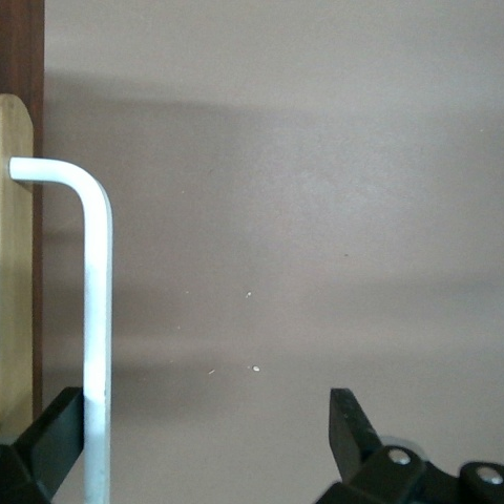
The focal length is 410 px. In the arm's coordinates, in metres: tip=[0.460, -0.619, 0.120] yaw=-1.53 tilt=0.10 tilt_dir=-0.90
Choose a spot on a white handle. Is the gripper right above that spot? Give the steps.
White handle: at (25, 168)
Spot straight below the gripper: (206, 337)
Offset right in the image ≈ -0.062 m
Offset up in the image ≈ 0.095 m
Image right, in the arm's axes = (cos(yaw), sin(yaw)) = (cos(-1.53), sin(-1.53)) = (0.041, -0.999)
Image up, in the arm's axes = (-sin(yaw), cos(yaw)) = (0.999, 0.041)
Move = offset right · image right + offset up · image up = -0.062 · (0.041, -0.999) + 0.095 · (0.999, 0.041) = (0.092, 0.066) m
Goal = tip + move = (0.460, -0.619) + (0.092, 0.066) = (0.552, -0.553) m
Length of the move = √(0.092² + 0.066²) = 0.113 m
Lined up (within 0.02 m)? 0.113 ≥ 0.02, so no
